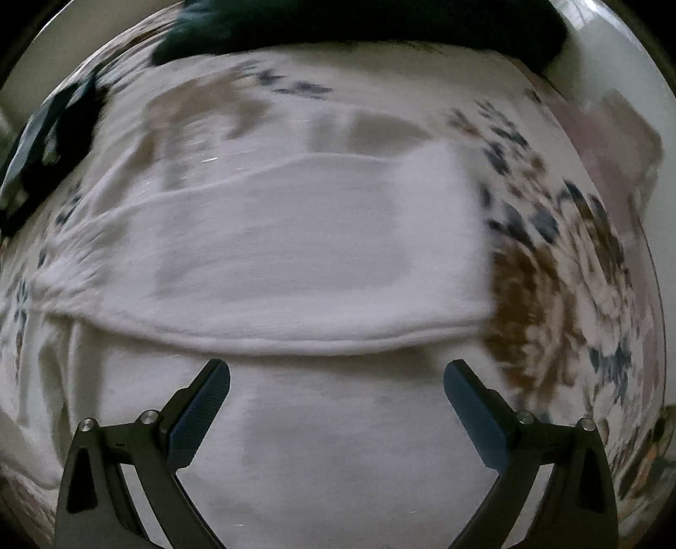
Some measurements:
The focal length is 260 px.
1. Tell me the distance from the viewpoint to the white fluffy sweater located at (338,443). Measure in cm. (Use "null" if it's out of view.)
approx. 14.2 cm
